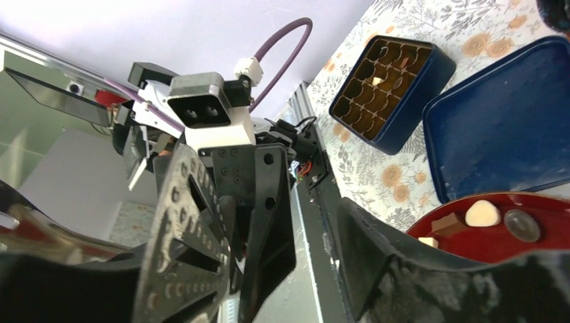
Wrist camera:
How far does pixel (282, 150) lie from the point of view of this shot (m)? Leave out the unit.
0.220
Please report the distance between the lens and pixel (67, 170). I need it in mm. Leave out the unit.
2237
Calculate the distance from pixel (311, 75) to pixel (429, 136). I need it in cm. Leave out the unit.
53.5
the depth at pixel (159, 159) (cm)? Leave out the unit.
23.6
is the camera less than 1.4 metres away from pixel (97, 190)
No.
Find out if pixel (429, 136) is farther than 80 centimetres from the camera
No.
